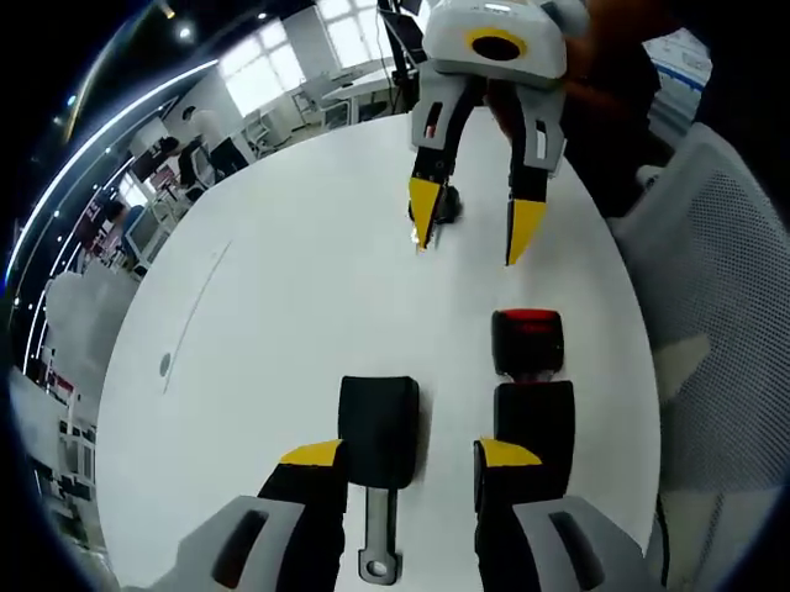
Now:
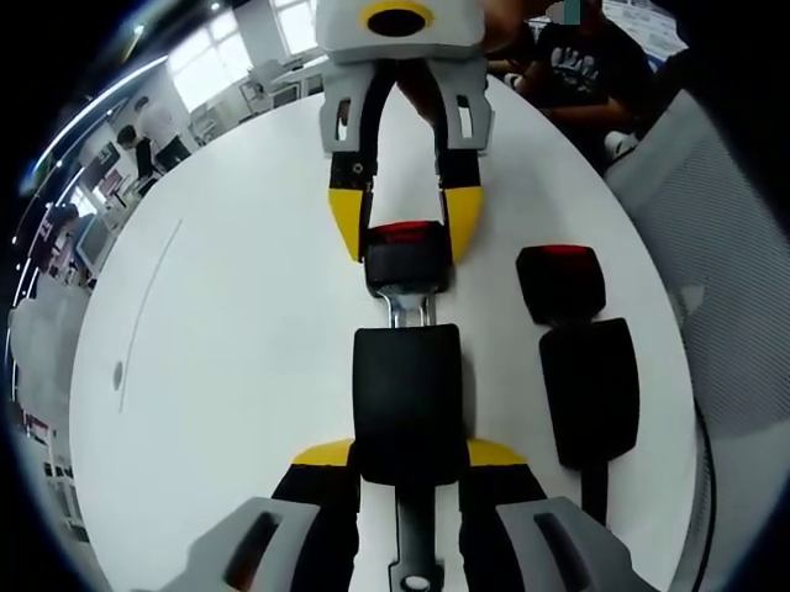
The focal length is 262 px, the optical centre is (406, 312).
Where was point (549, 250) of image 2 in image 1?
[515, 315]
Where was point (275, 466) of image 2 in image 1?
hidden
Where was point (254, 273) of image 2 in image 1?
[291, 299]
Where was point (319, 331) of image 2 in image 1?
[333, 354]
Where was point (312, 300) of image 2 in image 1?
[332, 329]
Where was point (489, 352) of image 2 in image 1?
[455, 391]
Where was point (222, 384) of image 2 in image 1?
[256, 382]
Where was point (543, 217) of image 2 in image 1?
[536, 274]
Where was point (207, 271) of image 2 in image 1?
[254, 289]
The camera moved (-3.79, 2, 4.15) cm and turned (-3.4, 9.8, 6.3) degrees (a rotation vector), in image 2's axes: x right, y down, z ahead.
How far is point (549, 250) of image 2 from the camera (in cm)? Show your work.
Same point in image 1: (515, 315)
Lens distortion: too large to triangulate
Depth ~ 13.1 cm
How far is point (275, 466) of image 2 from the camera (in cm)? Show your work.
Same point in image 1: hidden, so can't triangulate
Depth ~ 12.6 cm
